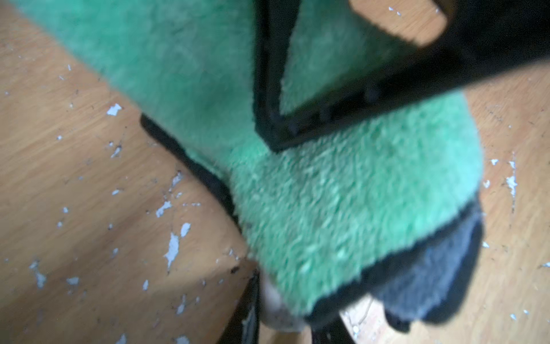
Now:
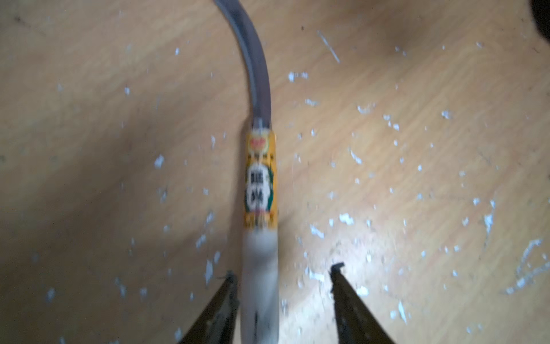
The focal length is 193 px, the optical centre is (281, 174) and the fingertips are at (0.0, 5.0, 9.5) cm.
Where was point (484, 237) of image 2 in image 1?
[510, 202]
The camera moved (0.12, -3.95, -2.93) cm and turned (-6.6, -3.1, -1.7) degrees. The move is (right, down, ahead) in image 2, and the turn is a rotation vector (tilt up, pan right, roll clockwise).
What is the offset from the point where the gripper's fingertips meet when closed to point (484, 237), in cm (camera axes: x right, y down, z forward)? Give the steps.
Same point in image 1: (510, 202)
Lens distortion: small
With the camera's turn undone = (510, 202) rotated by (6.6, 3.1, 1.7) degrees = (533, 188)
Shift in x = 533 − 484 = 49 px
Pixels from centre = 533 − 281 = 252 px
Depth = (focal length × move right − pixels from centre × move ahead) / shift = (193 × 0.12 − 252 × (-2.93)) / 49 = (23.16 − (-738.36)) / 49 = 761.52 / 49 = 15.5 cm
Right of the camera ≈ 16.3 cm
Down from the camera ≈ 4.8 cm
From the fingertips = (right, down, depth) − fingertips = (16.3, 4.8, 15.5) − (0.0, 5.0, 9.5) = (16.3, -0.2, 6.0) cm
Would closing now pinch that exact spot? no
